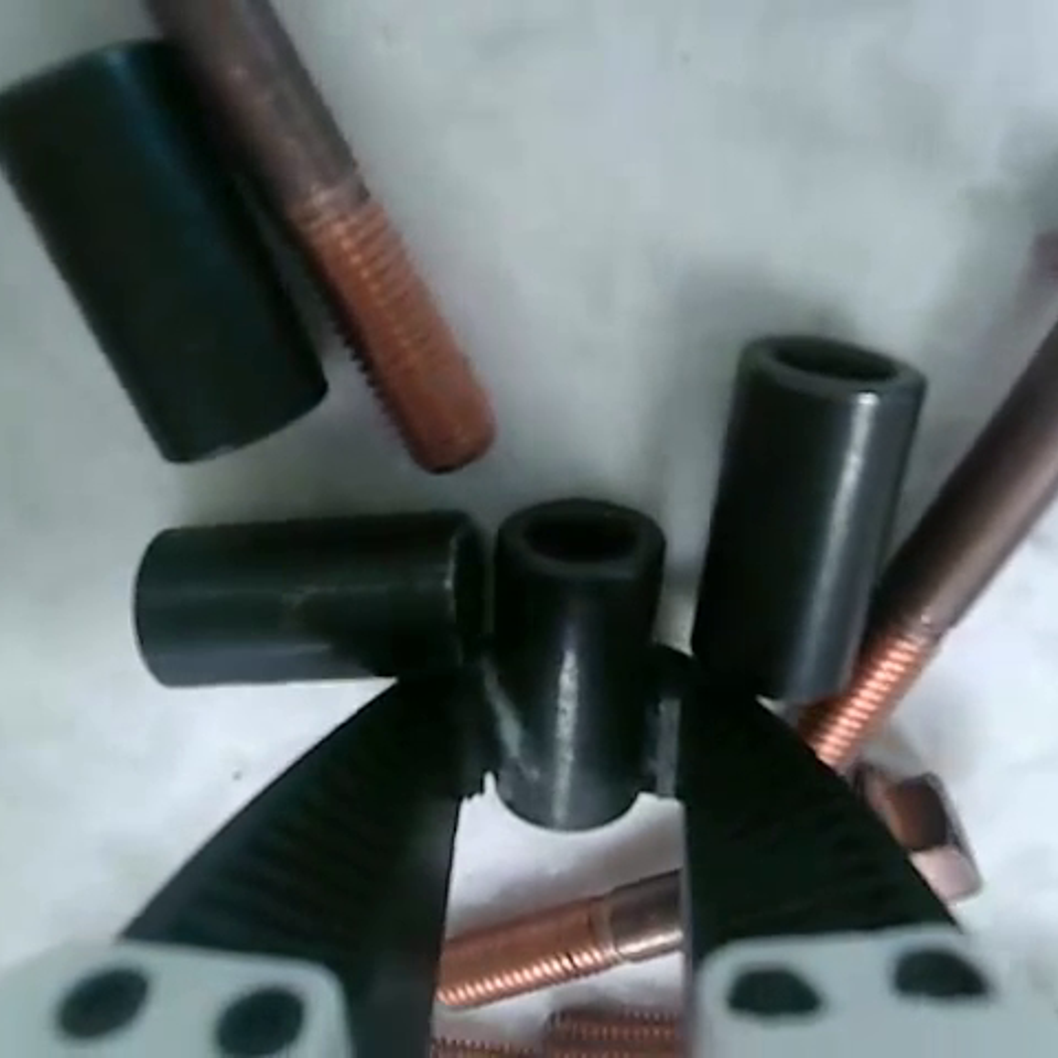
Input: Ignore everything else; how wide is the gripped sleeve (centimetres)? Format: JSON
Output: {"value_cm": 1.9}
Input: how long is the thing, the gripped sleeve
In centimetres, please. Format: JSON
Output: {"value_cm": 3.9}
